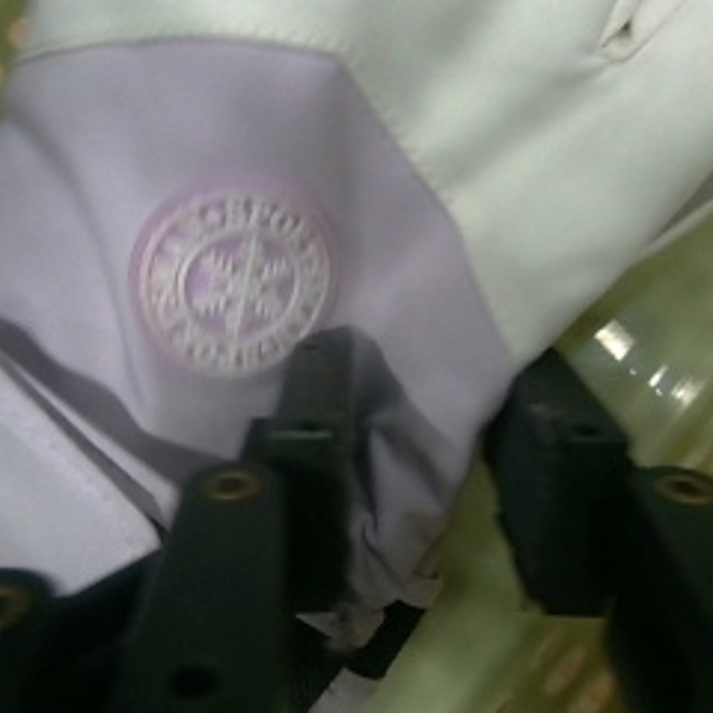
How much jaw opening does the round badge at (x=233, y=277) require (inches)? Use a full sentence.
Edge to edge, the round badge at (x=233, y=277) spans 1.0 in.
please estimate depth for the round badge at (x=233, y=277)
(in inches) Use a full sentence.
The distance from the camera to the round badge at (x=233, y=277) is 3.4 in.
